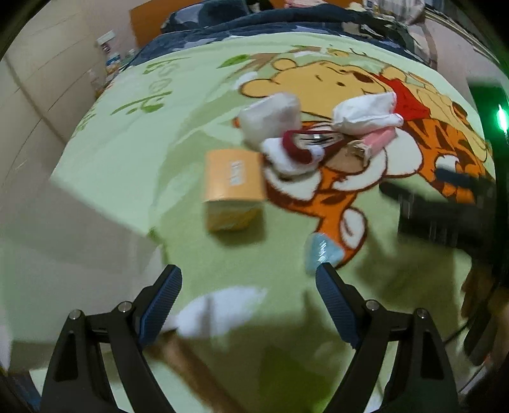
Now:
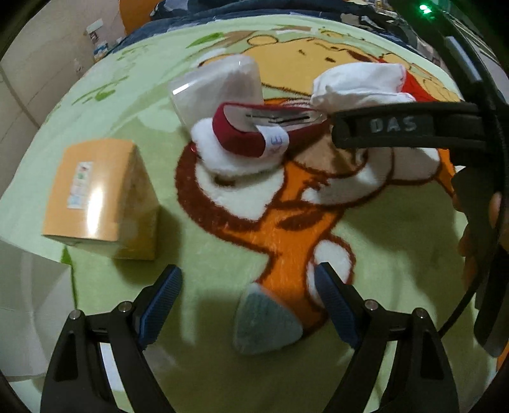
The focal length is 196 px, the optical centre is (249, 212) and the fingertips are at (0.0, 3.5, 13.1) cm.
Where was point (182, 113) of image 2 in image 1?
[252, 133]
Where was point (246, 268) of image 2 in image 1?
[307, 226]
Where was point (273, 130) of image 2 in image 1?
[316, 148]
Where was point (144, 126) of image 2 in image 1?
[214, 138]
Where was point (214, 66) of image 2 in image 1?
[270, 101]
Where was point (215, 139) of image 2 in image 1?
[283, 153]
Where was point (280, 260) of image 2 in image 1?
[325, 221]
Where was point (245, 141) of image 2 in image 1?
[302, 154]
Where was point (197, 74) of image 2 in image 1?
[260, 106]
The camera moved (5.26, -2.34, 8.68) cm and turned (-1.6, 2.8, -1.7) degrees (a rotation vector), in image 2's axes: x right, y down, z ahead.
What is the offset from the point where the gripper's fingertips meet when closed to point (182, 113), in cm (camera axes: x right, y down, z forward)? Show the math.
In image 1: (252, 133)
Lens distortion: too large to triangulate
Depth ≈ 13.9 cm
Right of the camera ≈ -5.4 cm
Down from the camera ≈ -8.1 cm
Offset = (right, down, depth) − fingertips = (-5.4, -8.1, 13.9) − (0.0, 3.5, 13.1) = (-5.4, -11.6, 0.8) cm
Is that point where the fingertips would close? no
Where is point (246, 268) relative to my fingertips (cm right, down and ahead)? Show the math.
In image 1: (307, 226)
Lens distortion: small
With the camera's turn undone = (307, 226) rotated by (1.6, -2.8, 1.7) degrees = (296, 222)
Parallax in x = 296 − 246 = 50 px
Pixels from centre = 296 − 249 = 47 px
Depth = (focal length × move right − pixels from centre × move ahead) ÷ parallax = (196 × 5.26 − 47 × 8.68) ÷ 50 = (1030.96 − 407.96) ÷ 50 = 623 ÷ 50 = 12.5 cm
Right of the camera = (x − centre x) × depth ÷ focal length = (246 − 249) × 12.5 ÷ 196 = -0.2 cm
Down from the camera = (y − centre y) × depth ÷ focal length = (268 − 212) × 12.5 ÷ 196 = 3.6 cm
Offset = (right, down, depth) − fingertips = (-0.2, 3.6, 12.5) − (0.0, 3.5, 13.1) = (-0.2, 0.1, -0.6) cm
Is that point where the fingertips would close? yes
